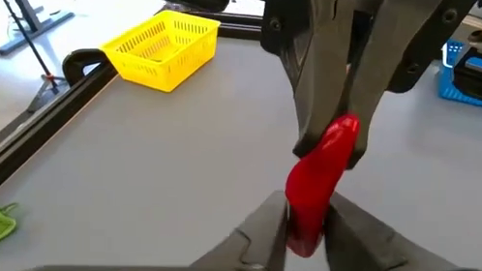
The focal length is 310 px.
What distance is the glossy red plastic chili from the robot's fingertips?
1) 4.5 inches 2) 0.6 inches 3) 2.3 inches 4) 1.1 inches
4
